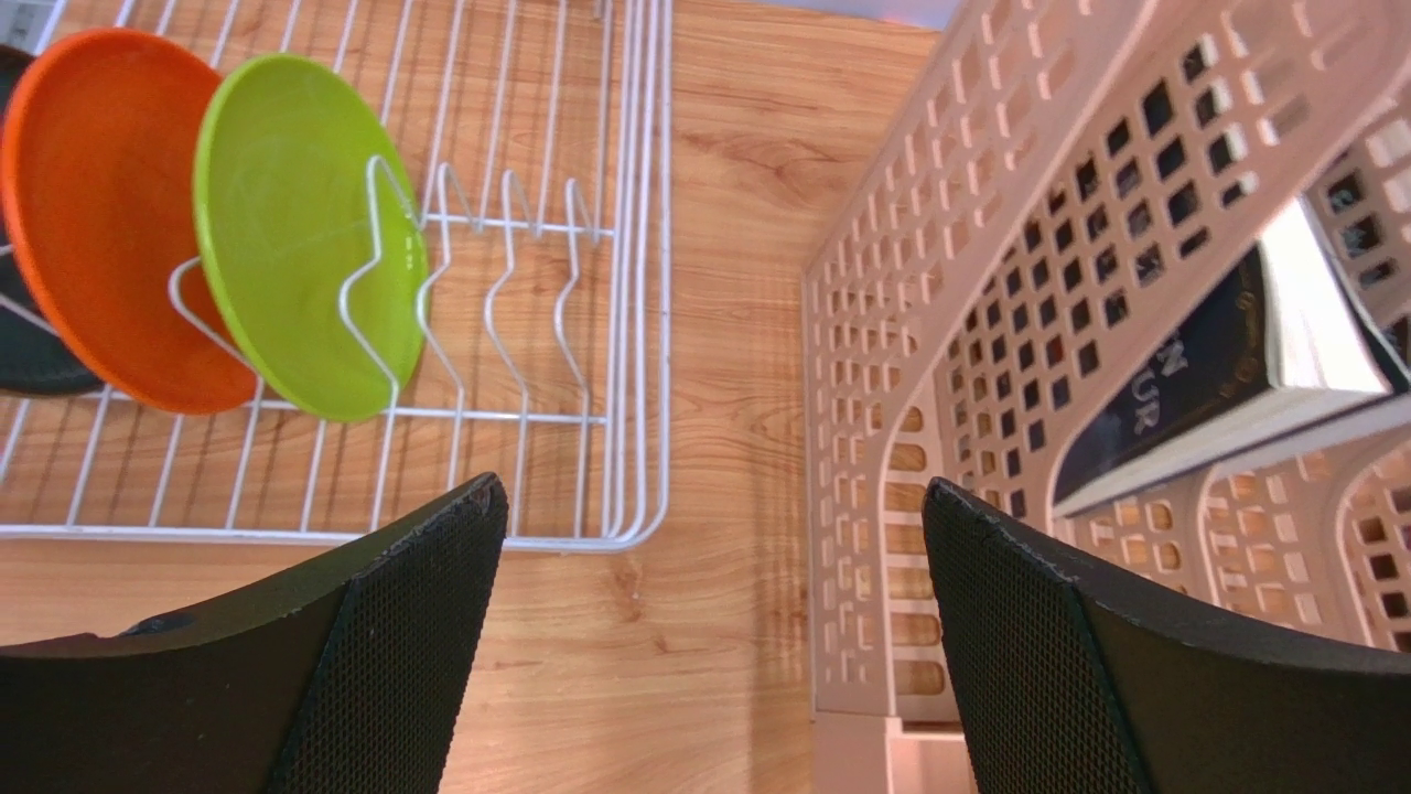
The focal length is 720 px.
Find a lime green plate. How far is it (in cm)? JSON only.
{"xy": [291, 141], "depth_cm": 28.0}
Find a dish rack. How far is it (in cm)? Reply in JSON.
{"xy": [516, 89], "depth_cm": 45.0}
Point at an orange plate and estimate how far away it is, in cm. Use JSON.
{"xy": [115, 89], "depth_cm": 26.4}
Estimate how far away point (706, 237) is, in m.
0.439
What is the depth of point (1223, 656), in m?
0.062
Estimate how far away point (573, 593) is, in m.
0.349
